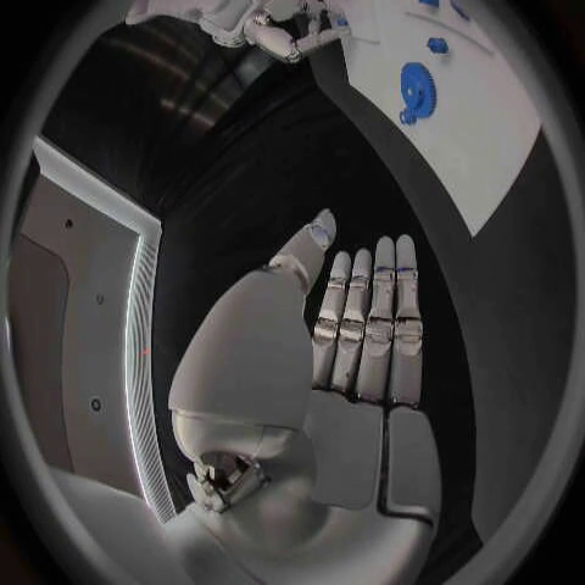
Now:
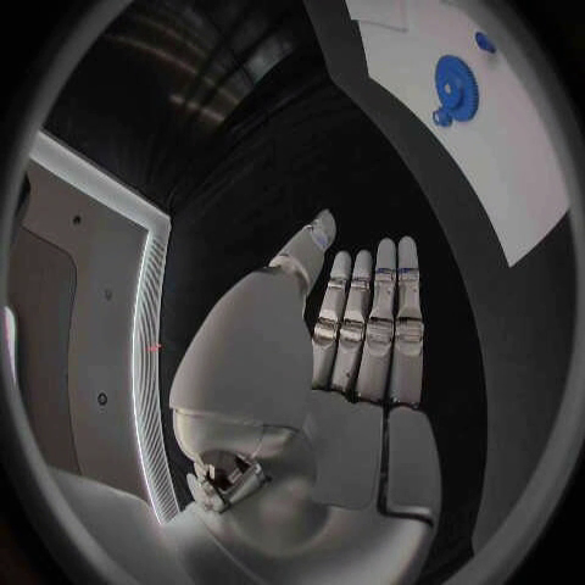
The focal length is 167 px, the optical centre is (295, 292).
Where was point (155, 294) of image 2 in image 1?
[146, 297]
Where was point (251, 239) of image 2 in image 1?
[242, 240]
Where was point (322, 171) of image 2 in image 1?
[309, 173]
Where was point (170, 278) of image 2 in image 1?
[161, 281]
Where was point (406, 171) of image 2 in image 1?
[389, 171]
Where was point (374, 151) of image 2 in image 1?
[359, 153]
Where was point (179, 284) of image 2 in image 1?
[171, 287]
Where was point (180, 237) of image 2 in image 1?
[171, 240]
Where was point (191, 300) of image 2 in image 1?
[183, 302]
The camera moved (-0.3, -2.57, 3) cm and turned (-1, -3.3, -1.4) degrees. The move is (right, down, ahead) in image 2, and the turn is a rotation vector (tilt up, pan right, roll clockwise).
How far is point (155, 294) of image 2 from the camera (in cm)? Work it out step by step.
Same point in image 1: (146, 297)
Lens distortion: too large to triangulate
Estimated depth ≈ 128.2 cm
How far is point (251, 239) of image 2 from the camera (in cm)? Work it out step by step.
Same point in image 1: (242, 240)
Lens distortion: too large to triangulate
Estimated depth ≈ 85.2 cm
